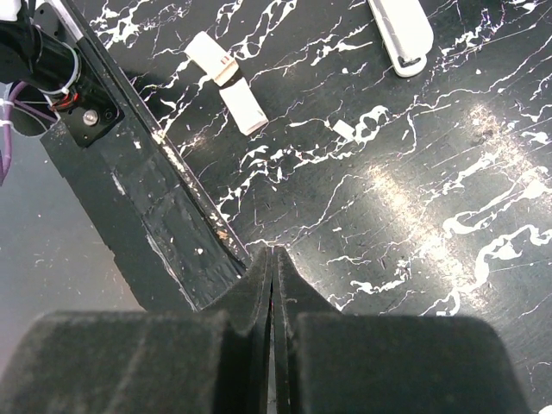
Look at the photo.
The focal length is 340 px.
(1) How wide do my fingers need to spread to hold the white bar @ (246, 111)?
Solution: 2.8 cm
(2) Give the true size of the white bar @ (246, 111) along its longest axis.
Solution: 5.4 cm
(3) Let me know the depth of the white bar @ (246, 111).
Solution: 35.4 cm
